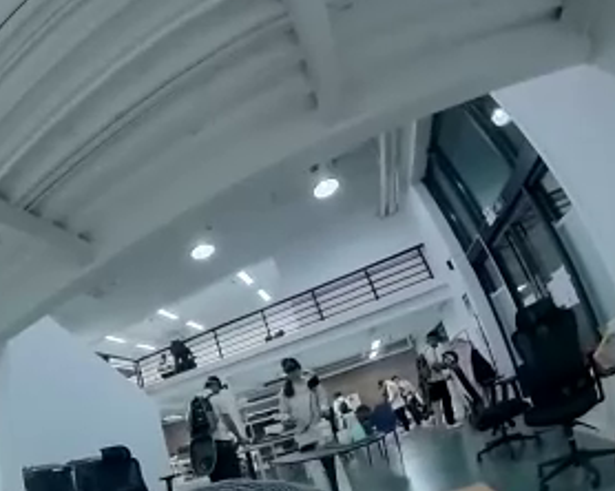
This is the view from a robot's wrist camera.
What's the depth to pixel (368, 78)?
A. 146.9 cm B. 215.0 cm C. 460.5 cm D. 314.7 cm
B

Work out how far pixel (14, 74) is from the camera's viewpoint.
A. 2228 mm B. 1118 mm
B

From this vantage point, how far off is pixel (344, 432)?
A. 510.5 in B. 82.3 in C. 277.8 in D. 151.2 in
B

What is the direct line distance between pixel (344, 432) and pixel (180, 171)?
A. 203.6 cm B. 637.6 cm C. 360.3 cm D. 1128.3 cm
A

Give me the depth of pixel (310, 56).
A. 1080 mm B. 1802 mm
B

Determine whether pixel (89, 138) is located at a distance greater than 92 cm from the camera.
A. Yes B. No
A

